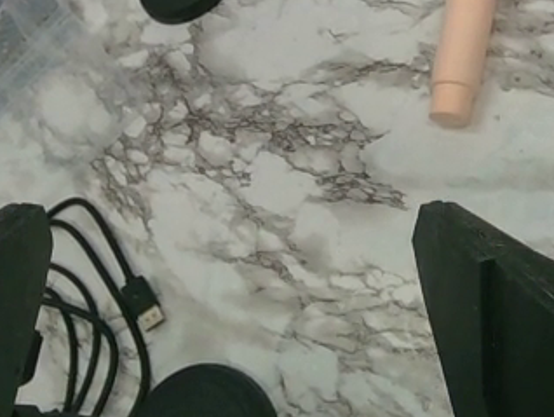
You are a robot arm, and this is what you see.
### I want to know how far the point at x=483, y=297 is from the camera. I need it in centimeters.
Roughly 11.0 centimeters

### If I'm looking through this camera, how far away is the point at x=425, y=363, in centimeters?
Roughly 41.0 centimeters

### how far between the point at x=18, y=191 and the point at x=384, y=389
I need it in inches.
Roughly 15.2 inches

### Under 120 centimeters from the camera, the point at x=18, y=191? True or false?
True

